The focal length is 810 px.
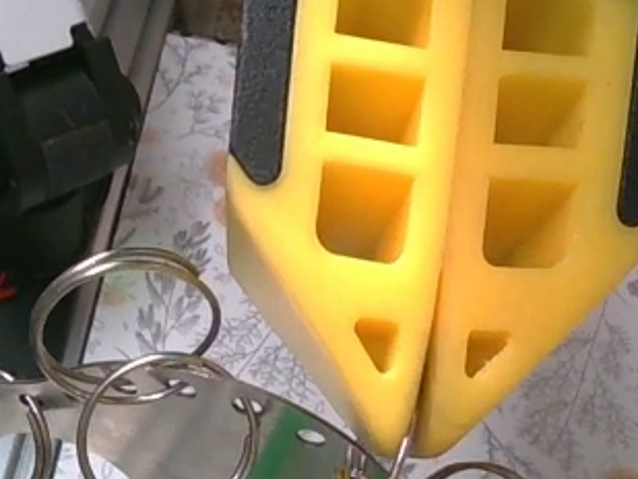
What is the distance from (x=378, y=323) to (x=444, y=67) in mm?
29

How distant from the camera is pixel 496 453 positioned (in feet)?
1.526

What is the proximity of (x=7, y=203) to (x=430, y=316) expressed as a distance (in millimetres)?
330

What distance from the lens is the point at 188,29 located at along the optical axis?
72.9 cm

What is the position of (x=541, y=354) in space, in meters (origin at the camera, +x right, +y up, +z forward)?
(0.026, -0.013, 0.092)

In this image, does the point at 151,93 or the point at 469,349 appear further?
the point at 151,93

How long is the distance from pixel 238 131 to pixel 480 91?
0.027 metres

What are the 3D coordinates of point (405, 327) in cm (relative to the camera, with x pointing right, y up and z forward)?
(1.0, -1.0, 9.0)

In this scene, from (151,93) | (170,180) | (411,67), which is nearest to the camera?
(411,67)

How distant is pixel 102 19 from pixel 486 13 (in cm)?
59.7

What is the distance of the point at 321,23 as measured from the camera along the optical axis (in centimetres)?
8.8

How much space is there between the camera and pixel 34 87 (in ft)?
1.197

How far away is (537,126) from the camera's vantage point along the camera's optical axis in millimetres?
97

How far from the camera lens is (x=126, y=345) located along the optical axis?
455 millimetres

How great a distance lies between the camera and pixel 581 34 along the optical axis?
9.3 centimetres

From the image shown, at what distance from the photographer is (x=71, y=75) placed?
376mm

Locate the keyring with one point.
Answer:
(164, 449)

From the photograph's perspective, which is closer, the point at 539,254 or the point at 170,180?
the point at 539,254
